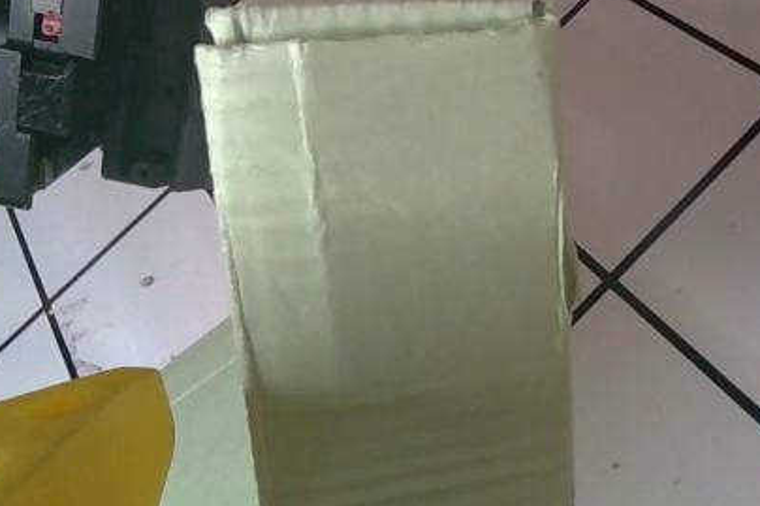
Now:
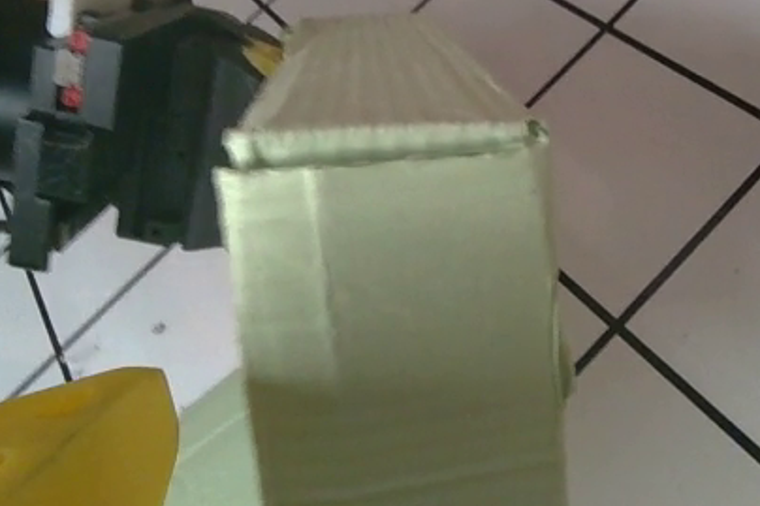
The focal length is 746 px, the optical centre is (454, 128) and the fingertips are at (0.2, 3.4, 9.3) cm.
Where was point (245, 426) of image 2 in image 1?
[235, 371]
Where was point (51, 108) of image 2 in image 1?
[30, 36]
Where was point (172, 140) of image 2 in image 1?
[159, 75]
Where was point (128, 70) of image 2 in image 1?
out of view
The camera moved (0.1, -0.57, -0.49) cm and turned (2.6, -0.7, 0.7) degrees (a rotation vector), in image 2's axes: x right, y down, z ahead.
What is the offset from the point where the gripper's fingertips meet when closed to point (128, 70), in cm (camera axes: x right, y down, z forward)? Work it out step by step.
In image 1: out of view, so can't triangulate
Estimated depth: about 18.8 cm
Right of the camera = (x - centre x) * depth / focal length = (128 - 454) * 18.8 / 746 = -8.2 cm
Down from the camera = (y - centre y) * depth / focal length = (70 - 128) * 18.8 / 746 = -1.5 cm
Offset = (right, down, depth) - fingertips = (-8.2, -1.5, 18.8) - (0.2, 3.4, 9.3) = (-8.4, -4.9, 9.5) cm
If I closed now, would that point be between the fingertips? no
